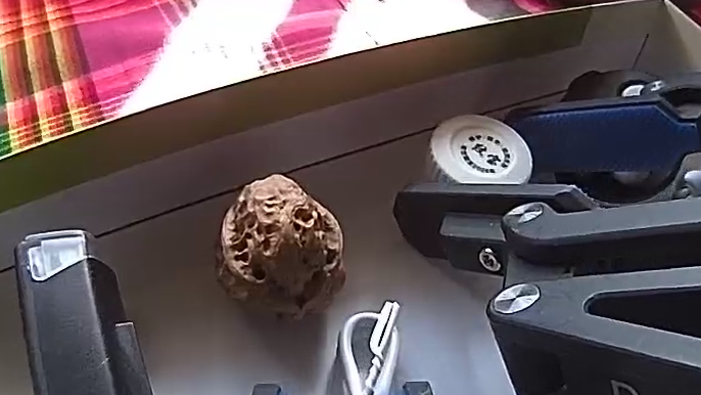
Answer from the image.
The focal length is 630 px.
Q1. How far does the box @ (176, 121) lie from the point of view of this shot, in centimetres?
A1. Approximately 13.6 cm.

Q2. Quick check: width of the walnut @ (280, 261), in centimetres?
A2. Approximately 2.6 cm.

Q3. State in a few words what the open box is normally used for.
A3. Holding or storing things.

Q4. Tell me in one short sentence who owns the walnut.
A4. The photo can't show who owns the walnut.

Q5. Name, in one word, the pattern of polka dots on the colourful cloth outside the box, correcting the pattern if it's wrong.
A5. Plaid

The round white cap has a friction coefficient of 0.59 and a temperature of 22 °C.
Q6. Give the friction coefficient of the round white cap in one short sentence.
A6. The round white cap's friction coefficient is 0.59.

